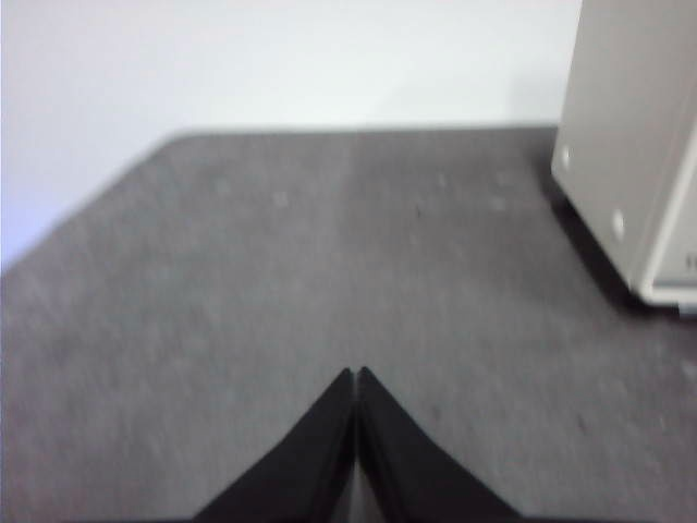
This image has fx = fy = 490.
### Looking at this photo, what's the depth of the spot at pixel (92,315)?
35.3 cm.

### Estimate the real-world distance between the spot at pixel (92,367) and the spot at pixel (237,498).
28.0 cm.

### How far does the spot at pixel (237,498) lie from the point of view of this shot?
7.1 cm.

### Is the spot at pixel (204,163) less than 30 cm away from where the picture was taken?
No.

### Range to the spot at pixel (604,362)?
29.6 cm.

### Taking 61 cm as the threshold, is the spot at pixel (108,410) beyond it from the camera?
No.

